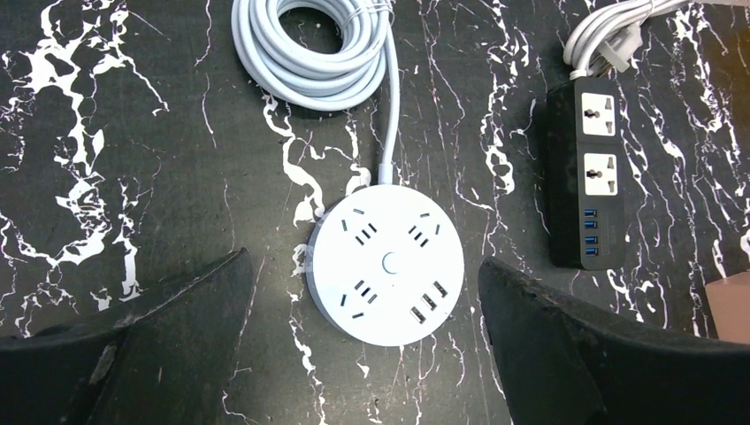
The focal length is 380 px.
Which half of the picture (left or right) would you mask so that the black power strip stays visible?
left
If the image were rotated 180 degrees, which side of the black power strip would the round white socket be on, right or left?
right
